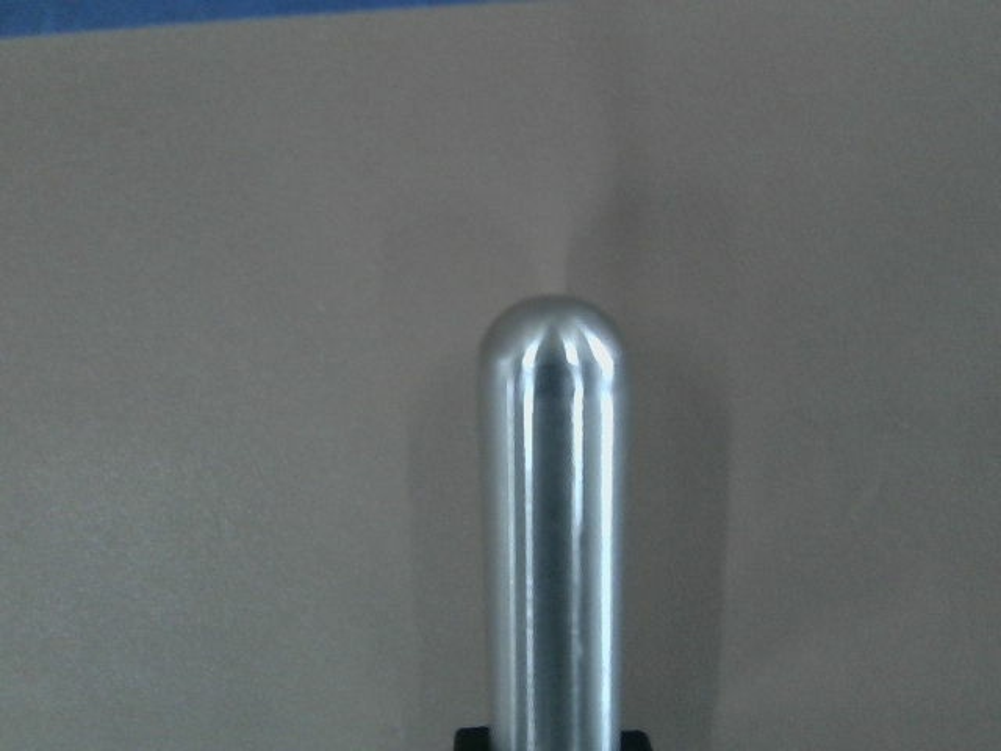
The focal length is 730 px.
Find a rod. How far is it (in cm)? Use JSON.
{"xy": [554, 390], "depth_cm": 13.3}
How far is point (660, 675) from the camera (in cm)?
16.4
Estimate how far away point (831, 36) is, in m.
0.121
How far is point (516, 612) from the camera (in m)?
0.143
